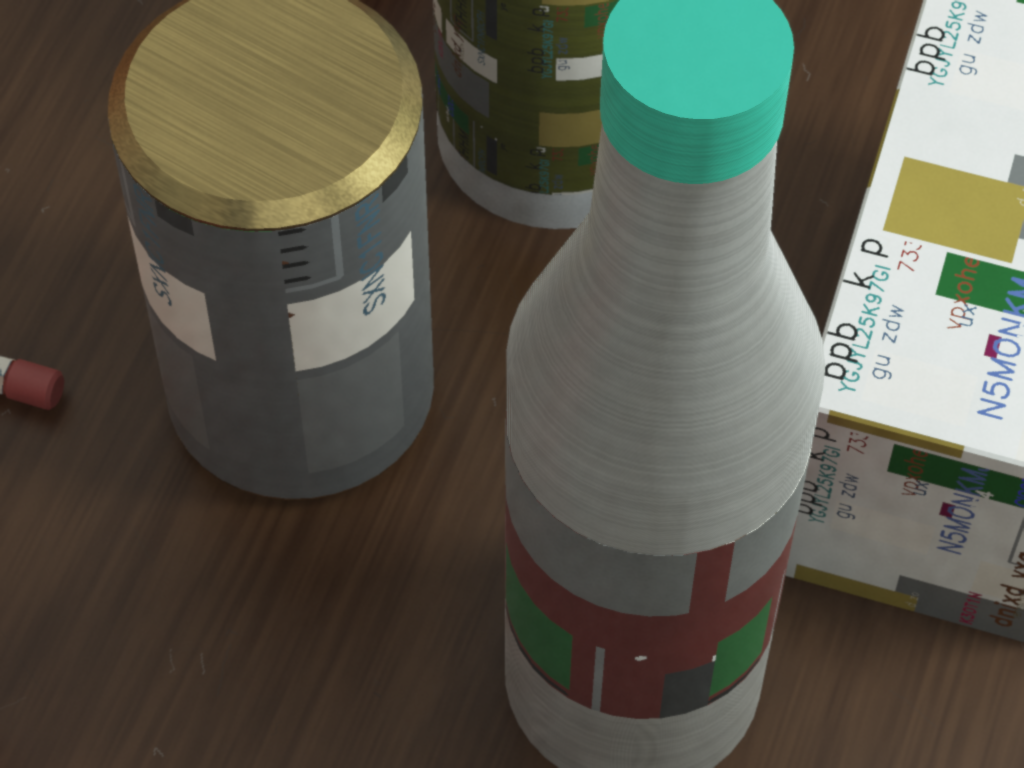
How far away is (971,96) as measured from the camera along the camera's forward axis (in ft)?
1.951

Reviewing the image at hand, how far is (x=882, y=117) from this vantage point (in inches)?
27.11

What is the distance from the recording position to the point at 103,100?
69.0 cm

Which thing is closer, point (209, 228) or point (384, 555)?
point (209, 228)

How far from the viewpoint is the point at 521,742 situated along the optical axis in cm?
59.4

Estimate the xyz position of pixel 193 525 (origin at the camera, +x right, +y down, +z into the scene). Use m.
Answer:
(-0.077, 0.034, 0.623)

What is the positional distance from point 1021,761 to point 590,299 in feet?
0.660

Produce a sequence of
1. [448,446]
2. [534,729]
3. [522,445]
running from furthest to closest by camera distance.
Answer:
[448,446]
[534,729]
[522,445]

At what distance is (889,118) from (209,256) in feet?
0.535

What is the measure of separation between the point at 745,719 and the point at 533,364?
146 millimetres

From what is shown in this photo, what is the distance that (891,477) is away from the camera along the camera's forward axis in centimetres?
56.4

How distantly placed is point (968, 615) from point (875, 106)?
0.155m

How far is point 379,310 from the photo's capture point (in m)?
0.568

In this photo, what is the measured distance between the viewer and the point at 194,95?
538mm

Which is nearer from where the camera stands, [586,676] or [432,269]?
[586,676]

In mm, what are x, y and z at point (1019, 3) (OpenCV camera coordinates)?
(120, -90, 609)

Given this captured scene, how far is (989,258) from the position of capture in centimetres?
57.1
